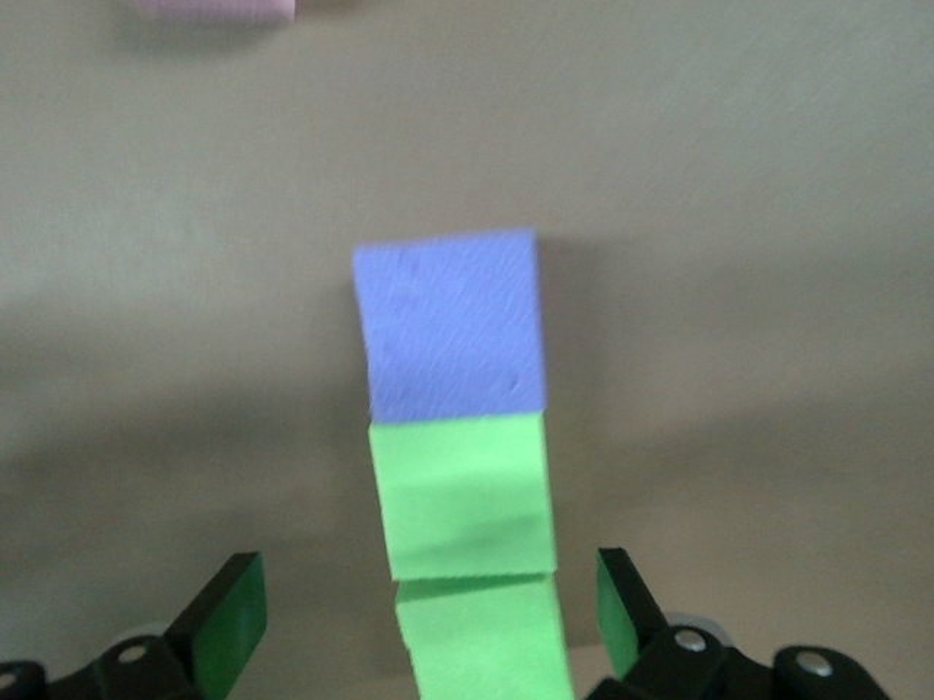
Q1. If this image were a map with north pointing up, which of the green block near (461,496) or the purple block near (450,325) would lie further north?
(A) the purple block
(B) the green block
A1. (A) the purple block

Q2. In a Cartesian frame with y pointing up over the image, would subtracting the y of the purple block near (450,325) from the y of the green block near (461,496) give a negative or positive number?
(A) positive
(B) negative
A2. (B) negative

